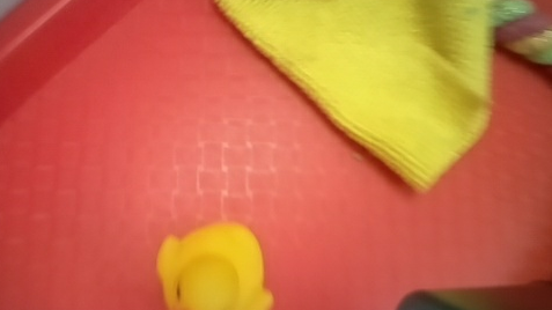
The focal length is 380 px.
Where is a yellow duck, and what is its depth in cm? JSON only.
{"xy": [212, 270], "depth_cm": 10.5}
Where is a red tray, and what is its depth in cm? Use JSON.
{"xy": [111, 122], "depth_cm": 12.8}
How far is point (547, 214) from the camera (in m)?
0.135
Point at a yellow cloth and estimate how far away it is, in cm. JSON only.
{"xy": [363, 2], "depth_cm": 12.8}
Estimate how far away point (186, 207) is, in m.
0.126
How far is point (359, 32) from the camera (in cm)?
12.9
